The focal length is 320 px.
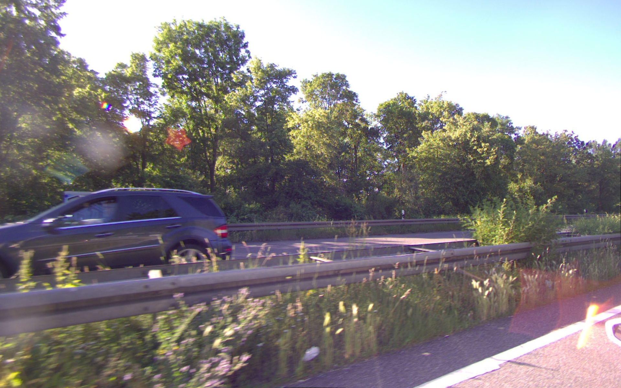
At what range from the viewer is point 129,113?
2728 centimetres

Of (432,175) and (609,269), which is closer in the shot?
(609,269)

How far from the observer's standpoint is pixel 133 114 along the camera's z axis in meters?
23.6

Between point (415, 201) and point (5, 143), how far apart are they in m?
26.5

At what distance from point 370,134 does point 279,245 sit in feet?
150

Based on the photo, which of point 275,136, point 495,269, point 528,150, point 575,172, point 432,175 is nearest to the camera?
point 495,269

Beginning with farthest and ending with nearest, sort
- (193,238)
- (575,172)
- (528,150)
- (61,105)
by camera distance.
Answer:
1. (528,150)
2. (575,172)
3. (61,105)
4. (193,238)

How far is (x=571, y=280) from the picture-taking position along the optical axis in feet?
18.3

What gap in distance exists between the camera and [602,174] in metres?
40.6

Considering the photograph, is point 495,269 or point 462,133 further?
point 462,133

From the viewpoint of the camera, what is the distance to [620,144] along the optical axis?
73.1 metres

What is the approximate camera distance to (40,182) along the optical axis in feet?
44.1

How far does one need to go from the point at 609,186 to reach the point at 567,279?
4722 centimetres

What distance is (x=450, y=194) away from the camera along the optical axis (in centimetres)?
2732

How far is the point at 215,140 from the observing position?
3081 centimetres

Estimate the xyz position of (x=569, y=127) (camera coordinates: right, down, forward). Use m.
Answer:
(33.35, -8.55, 41.41)

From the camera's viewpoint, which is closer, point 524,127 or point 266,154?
point 266,154

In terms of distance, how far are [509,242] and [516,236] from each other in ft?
1.18

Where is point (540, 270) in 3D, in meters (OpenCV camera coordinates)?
(4.11, 1.29, 5.75)

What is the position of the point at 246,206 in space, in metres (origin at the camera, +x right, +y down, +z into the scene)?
(-1.41, 0.21, 6.75)

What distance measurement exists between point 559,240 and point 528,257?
1.66 meters

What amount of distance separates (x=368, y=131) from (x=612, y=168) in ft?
103

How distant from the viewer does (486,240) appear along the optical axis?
20.6 ft
